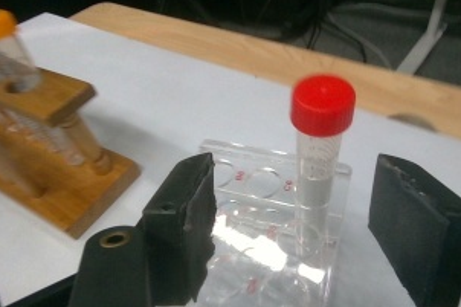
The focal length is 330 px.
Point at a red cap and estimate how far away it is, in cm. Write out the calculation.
Location: (322, 106)
Opposite edges: (291, 102), (353, 109)
Apparent size = √((353 - 291)² + (109 - 102)²) = 62 px
Physical size ≈ 2.0 cm
Distance = focal length × physical size / apparent size = 330 × 2.0 / 62 = 10.6 cm
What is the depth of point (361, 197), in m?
0.23
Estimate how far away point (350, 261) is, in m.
0.20
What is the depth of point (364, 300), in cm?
18.4
